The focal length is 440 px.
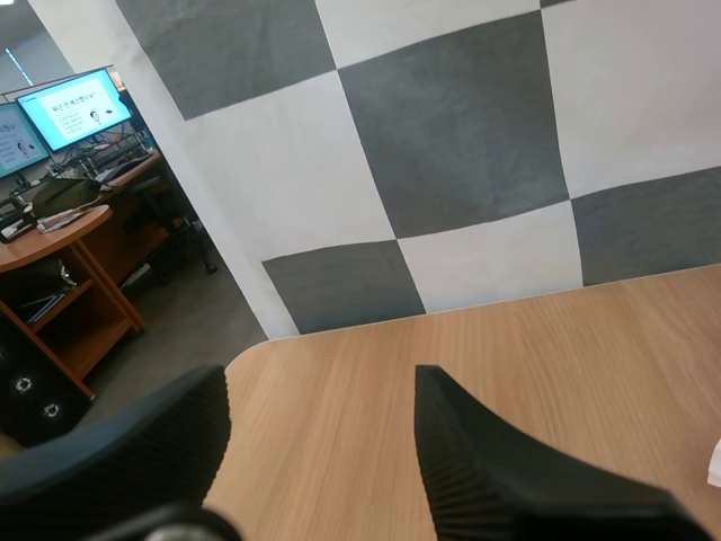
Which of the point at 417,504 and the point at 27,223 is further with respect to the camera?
the point at 27,223

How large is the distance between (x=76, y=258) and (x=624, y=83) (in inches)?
98.31

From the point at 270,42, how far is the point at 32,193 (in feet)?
9.166

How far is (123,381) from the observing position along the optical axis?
204.8 centimetres

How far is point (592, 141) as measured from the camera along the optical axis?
344 mm

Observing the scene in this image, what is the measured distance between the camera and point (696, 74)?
295 millimetres

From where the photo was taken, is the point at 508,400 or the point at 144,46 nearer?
the point at 508,400

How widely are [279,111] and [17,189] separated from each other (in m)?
3.223

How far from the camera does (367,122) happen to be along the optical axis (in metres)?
0.364

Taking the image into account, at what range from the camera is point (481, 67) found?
327 mm

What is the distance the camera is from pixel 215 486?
0.365 m

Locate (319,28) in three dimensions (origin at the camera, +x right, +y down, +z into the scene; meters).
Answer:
(-0.038, -0.185, 0.334)

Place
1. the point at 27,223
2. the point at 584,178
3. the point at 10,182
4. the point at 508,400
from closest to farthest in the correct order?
the point at 508,400, the point at 584,178, the point at 27,223, the point at 10,182

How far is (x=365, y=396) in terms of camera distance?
390 mm

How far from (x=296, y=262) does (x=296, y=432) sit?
0.566ft

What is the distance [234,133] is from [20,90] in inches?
135.52

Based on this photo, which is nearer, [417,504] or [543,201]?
[417,504]

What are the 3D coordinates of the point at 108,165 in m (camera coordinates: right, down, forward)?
(-1.931, -0.778, 3.227)

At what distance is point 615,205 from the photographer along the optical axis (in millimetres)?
367

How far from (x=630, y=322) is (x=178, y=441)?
36.2 cm

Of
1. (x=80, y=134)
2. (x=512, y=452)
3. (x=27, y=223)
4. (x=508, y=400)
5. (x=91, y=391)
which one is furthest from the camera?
(x=80, y=134)

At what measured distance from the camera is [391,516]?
29.0cm

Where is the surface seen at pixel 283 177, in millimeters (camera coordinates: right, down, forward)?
(-80, -86, 411)
